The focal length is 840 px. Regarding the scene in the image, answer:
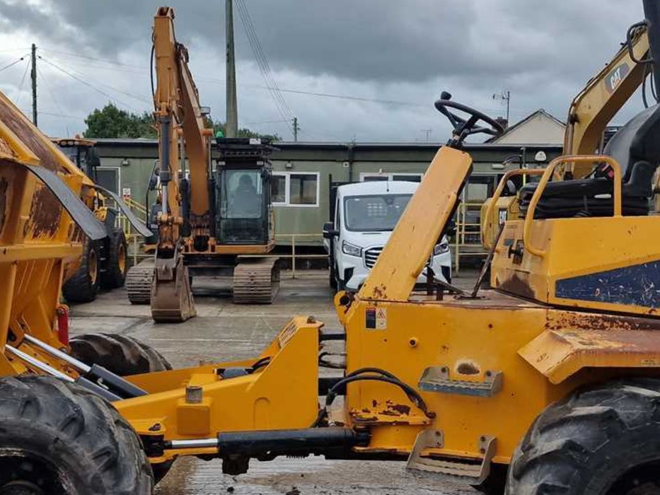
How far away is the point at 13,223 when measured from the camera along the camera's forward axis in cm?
365

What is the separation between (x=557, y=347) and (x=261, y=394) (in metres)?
1.37

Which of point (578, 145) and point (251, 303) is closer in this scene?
point (578, 145)

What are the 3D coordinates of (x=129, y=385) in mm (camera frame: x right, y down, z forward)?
(-1058, 728, 4328)

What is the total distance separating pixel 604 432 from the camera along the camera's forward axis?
3296 millimetres

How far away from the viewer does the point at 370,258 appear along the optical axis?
1458 cm

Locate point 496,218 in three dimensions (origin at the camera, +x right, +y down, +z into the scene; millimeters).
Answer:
(1123, -190, 5843)

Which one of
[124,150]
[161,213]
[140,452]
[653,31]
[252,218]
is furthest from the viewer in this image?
[124,150]

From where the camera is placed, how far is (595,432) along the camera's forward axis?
3.30 metres

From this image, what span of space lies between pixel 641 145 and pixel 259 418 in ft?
7.53

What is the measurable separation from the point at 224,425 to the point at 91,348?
58.9 inches

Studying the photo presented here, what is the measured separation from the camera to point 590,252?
380 centimetres

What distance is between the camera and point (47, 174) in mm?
3508

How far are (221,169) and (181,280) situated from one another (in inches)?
187

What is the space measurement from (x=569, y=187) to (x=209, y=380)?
209 cm

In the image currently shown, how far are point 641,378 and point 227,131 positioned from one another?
24.6 m

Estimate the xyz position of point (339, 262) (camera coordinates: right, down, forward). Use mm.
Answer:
(153, 297, 15917)

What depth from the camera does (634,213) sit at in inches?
165

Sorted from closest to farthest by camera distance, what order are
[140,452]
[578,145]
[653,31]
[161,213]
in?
[140,452] < [653,31] < [578,145] < [161,213]

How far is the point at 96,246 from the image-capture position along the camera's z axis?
17175 mm

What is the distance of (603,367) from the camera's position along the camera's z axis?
3550 millimetres

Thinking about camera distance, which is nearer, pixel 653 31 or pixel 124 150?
pixel 653 31

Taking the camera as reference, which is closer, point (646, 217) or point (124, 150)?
point (646, 217)
